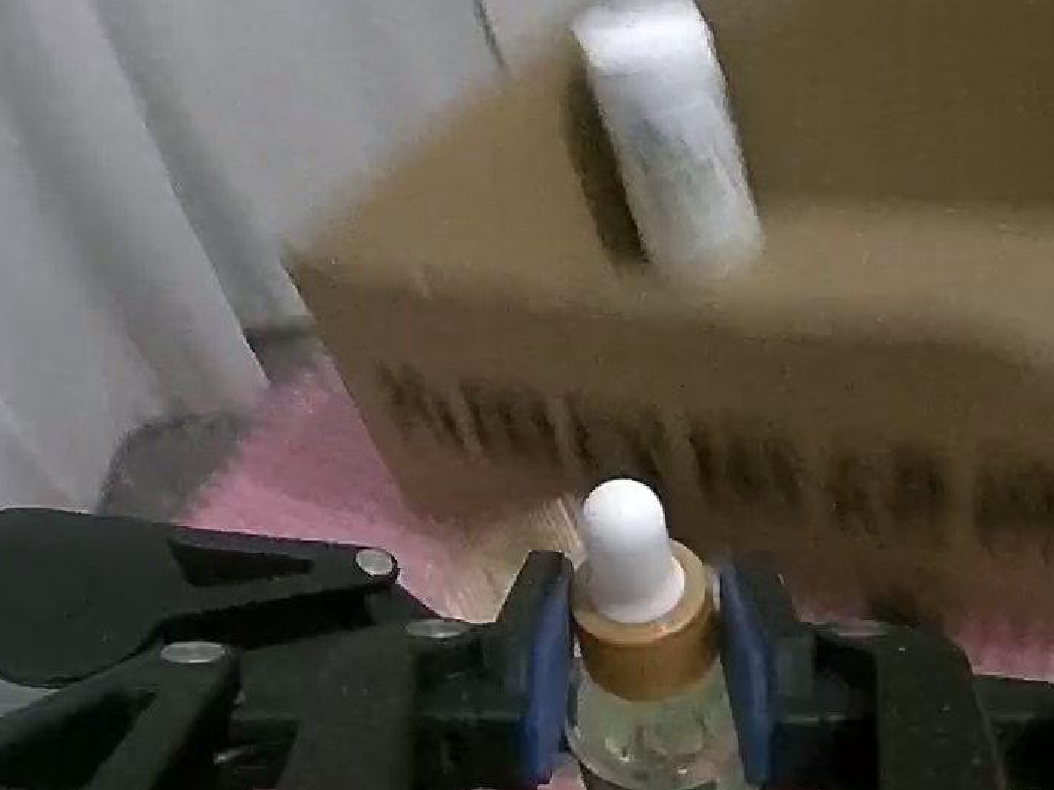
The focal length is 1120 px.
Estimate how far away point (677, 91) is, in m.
0.43
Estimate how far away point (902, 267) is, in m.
0.46
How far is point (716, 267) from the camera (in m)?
0.47
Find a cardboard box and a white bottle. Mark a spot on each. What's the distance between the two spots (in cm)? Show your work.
Cardboard box: pixel (960, 196), depth ≈ 45.8 cm
White bottle: pixel (644, 40), depth ≈ 42.7 cm
Gap in the image plane ≈ 14.6 cm
Depth gap = 45.8 - 42.7 = 3.1 cm
Straight-line distance = √(gap in the image plane² + depth gap²) = √(14.6² + 3.1²) = 14.9 cm
